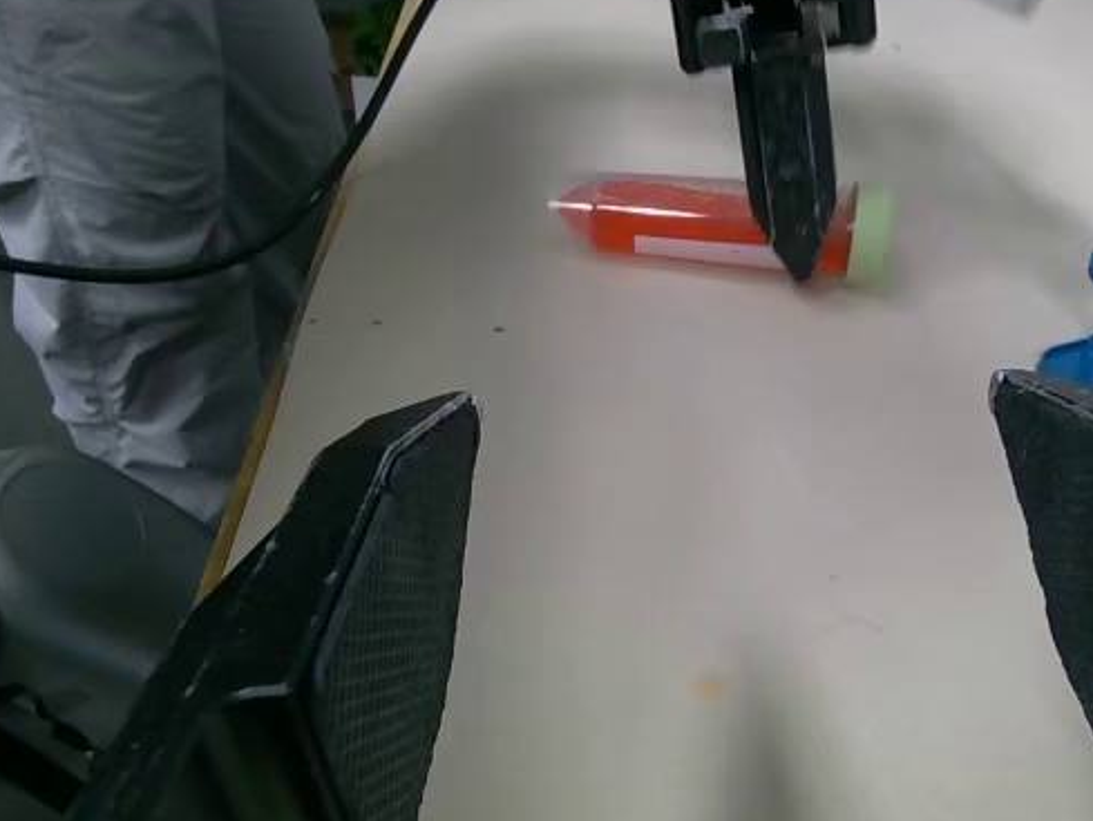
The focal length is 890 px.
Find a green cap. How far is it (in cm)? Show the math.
Position in the image: (870, 258)
Endpoints: (865, 287), (878, 187)
Span in pixels = √((878 - 865)² + (287 - 187)²) = 101 px
Real span ≈ 3.3 cm
Distance from the camera = focal length × real span / span in pixels = 890 × 3.3 / 101 = 29.1 cm
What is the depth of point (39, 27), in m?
0.642
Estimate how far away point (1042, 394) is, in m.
0.090
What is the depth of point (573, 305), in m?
0.273
